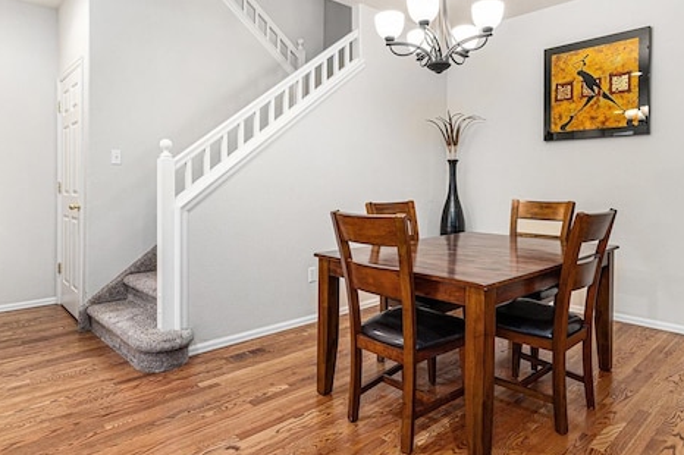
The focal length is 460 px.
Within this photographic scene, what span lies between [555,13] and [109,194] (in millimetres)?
3890

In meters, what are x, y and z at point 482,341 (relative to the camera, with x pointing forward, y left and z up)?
(1.67, -0.50, -0.40)

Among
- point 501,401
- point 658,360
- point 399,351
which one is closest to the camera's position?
point 399,351

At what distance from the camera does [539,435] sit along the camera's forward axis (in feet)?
6.53

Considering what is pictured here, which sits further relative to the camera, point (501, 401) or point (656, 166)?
point (656, 166)

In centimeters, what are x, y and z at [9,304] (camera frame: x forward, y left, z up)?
(406, 273, -62)

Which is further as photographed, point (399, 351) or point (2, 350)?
point (2, 350)

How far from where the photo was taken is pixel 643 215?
3399mm

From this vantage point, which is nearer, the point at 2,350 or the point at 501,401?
the point at 501,401

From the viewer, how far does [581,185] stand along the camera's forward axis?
146 inches

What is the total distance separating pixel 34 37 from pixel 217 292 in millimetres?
2811

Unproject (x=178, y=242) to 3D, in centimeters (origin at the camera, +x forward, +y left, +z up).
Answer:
(291, 99, -9)

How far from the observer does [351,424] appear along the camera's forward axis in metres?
2.12

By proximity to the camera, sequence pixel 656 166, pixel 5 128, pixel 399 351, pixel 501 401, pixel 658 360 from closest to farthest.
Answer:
1. pixel 399 351
2. pixel 501 401
3. pixel 658 360
4. pixel 656 166
5. pixel 5 128

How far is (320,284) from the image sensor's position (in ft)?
7.74

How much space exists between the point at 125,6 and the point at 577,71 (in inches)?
140

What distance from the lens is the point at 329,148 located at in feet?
12.1

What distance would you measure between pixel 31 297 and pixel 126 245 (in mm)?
1206

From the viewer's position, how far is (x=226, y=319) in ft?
10.4

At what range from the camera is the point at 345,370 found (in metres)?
2.72

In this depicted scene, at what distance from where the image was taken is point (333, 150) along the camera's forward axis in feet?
12.3

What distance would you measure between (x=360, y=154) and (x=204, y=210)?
1.48 meters

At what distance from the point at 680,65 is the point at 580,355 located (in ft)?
7.17
